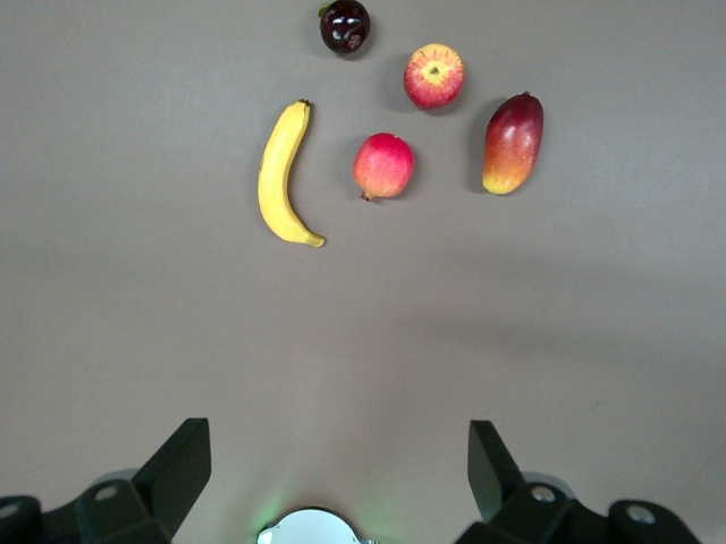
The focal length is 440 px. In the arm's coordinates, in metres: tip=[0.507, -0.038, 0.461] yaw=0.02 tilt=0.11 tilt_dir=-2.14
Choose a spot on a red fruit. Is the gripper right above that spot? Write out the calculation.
Red fruit: at (383, 161)
Where the gripper would land: (380, 260)
Offset right in the image ~ 0.009 m
Offset up in the image ~ 0.131 m
Image right, in the arm's axes = (cos(yaw), sin(yaw)) = (cos(0.02), sin(0.02)) = (1.000, 0.020)
Image up, in the arm's axes = (-sin(yaw), cos(yaw)) = (-0.020, 1.000)
Move = offset right * image right + offset up * image up = 0.009 * (1.000, 0.020) + 0.131 * (-0.020, 1.000) = (0.006, 0.131) m
New position = tip + move = (0.507, -0.038) + (0.006, 0.131) = (0.513, 0.093) m
Length of the move = sqrt(0.006**2 + 0.131**2) = 0.131 m
Lined up (within 0.02 m)? 0.131 >= 0.02, so no
